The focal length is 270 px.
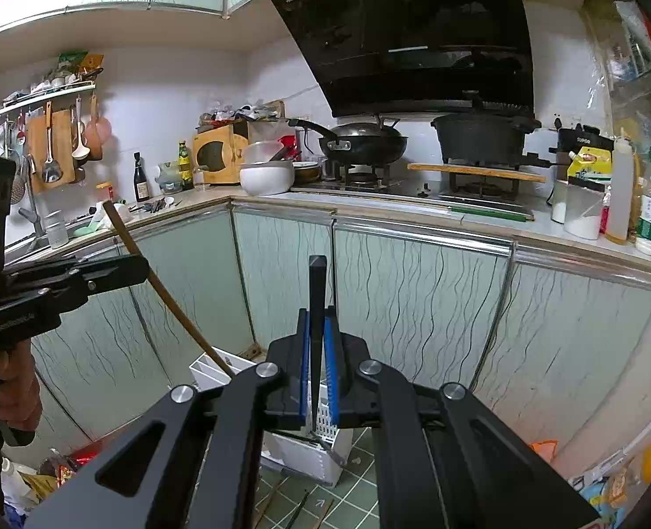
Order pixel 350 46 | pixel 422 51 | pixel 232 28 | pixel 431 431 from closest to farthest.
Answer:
pixel 431 431 < pixel 422 51 < pixel 350 46 < pixel 232 28

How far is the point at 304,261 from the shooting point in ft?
2.68

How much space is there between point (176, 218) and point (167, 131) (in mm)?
717

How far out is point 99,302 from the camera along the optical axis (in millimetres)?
600

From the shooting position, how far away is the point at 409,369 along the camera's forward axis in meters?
0.72

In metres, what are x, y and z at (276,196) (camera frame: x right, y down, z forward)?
(-0.150, -0.209, 0.814)

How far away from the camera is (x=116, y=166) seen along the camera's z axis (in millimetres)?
944

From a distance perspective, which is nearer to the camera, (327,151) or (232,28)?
(327,151)

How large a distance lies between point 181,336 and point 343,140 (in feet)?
2.90

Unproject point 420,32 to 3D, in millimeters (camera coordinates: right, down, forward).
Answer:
(331, -761, 609)

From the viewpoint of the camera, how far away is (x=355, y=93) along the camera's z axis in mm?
984

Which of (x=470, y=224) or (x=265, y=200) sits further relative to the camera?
(x=265, y=200)

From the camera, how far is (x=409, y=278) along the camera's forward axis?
2.044 ft

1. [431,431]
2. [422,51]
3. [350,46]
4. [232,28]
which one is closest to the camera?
[431,431]

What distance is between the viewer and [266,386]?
0.07 meters

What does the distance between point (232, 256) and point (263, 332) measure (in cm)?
35.8

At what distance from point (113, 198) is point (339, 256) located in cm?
110.8

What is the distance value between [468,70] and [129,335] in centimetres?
145.0

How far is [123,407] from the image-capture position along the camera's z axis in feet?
2.25

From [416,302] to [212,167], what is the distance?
3.593 feet

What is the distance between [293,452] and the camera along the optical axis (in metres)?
0.29

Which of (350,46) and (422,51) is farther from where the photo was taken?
(350,46)

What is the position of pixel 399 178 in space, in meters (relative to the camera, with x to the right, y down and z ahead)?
(0.313, -0.354, 1.065)
